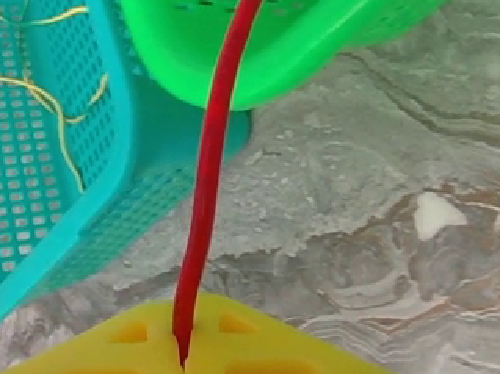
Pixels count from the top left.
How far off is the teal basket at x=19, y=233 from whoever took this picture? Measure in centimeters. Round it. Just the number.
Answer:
44
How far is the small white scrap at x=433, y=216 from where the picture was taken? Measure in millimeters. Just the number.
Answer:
243
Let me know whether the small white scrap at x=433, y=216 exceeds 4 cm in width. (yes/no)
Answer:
no
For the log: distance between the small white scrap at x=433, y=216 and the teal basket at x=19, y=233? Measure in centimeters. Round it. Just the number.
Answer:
30
